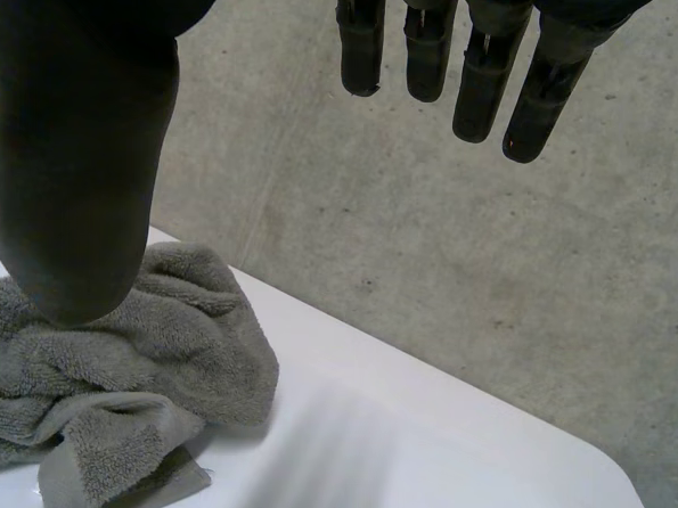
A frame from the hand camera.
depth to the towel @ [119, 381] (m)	0.333
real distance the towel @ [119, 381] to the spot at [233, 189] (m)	0.449
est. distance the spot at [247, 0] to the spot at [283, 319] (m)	0.478
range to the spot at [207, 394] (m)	0.372
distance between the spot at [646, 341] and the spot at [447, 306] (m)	0.274
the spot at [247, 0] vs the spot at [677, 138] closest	spot at [677, 138]
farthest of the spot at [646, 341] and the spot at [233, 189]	spot at [233, 189]
